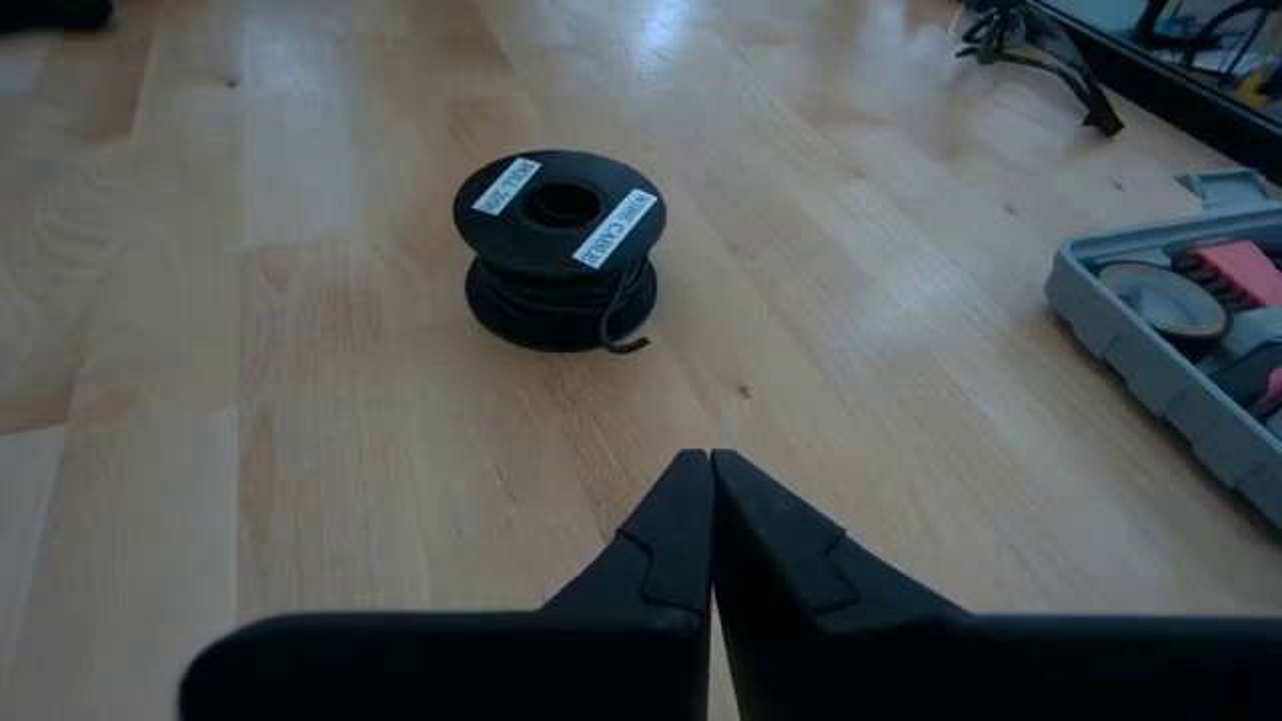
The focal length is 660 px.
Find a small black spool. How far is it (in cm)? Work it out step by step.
Location: (557, 211)
Edges: (475, 251), (648, 251)
Span in pixels = 648 - 475 = 173 px
Actual span ≈ 5.1 cm
Depth = focal length × actual span / span in pixels = 660 × 5.1 / 173 = 19.5 cm
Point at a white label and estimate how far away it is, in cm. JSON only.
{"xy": [629, 211], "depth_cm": 21.0}
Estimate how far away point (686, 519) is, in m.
0.08
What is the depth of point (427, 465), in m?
0.18
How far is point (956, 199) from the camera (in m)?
0.29
